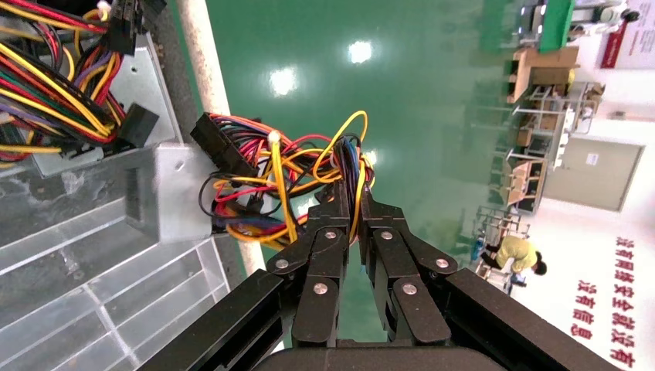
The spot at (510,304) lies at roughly 8.5 centimetres from the camera.
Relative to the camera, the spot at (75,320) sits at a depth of 32.6 centimetres.
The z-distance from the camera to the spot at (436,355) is 6.5 centimetres.
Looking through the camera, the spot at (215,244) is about 45.1 centimetres away.
